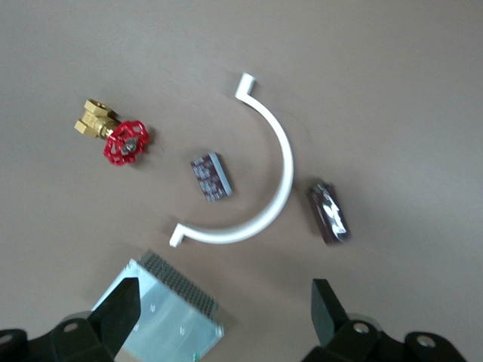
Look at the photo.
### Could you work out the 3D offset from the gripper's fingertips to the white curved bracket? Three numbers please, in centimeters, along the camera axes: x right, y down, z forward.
(0.5, -0.9, 15.4)

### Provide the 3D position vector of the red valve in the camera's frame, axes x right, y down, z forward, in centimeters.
(-11.6, -4.5, 29.3)

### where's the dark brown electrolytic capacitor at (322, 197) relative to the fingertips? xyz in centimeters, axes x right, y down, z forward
(9.1, -4.8, 13.7)

